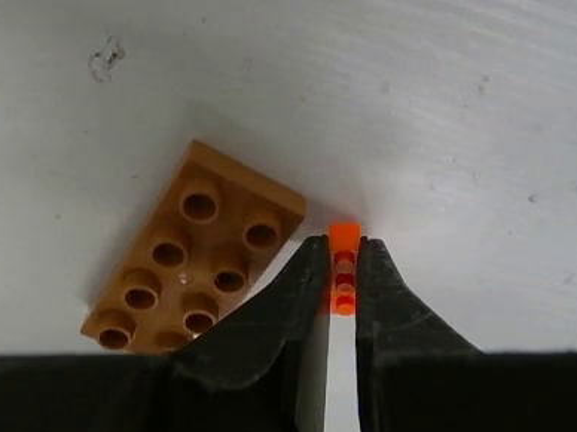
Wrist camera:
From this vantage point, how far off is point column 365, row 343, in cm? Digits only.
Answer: 8.2
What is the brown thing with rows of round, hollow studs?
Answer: It's a toy building block, like a Duplo plate.
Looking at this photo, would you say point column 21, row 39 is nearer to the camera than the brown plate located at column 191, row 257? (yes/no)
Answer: Yes.
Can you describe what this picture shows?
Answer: A dark two-fingered gripper is around a small orange toy brick, next to a brown studded building block on a scuffed whitish surface.
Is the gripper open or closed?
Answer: Nearly closed, around a small piece.
